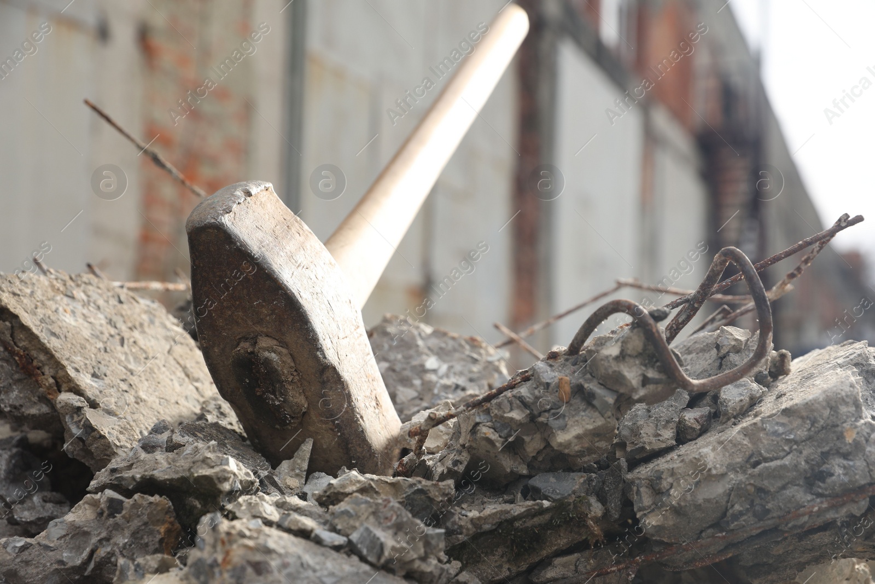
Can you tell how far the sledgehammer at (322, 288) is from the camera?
72.5 cm
